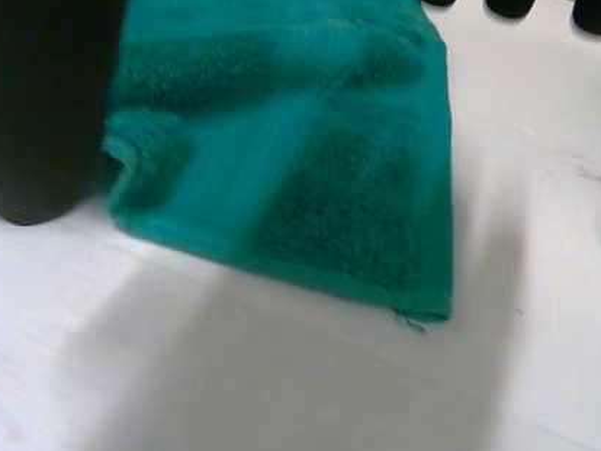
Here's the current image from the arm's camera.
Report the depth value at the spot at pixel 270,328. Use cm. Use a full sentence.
The depth of the spot at pixel 270,328 is 16.5 centimetres.

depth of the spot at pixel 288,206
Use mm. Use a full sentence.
Relative to the camera, the spot at pixel 288,206 sits at a depth of 200 millimetres.

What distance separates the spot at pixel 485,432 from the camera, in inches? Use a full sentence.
The z-distance from the camera to the spot at pixel 485,432 is 6.0 inches.

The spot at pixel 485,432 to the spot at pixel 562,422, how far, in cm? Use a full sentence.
As the crow flies, the spot at pixel 485,432 to the spot at pixel 562,422 is 2.6 centimetres.

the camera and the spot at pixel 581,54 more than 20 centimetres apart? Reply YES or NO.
YES.

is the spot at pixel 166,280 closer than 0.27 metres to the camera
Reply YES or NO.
YES.

